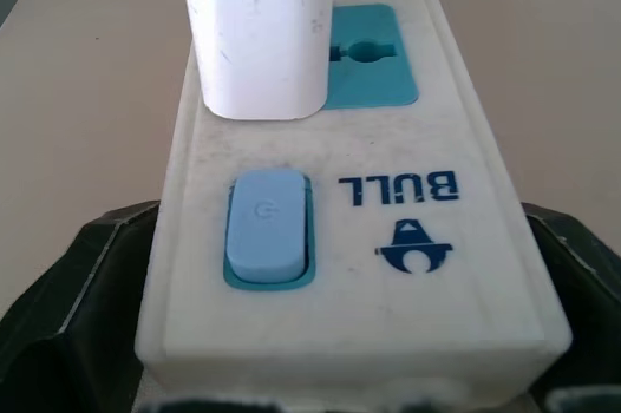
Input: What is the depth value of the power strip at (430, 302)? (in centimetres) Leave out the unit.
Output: 6.4
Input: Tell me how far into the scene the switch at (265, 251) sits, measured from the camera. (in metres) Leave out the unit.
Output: 0.068
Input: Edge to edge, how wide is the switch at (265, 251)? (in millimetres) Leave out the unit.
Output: 12
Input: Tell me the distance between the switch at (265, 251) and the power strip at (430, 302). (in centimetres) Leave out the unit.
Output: 2.4
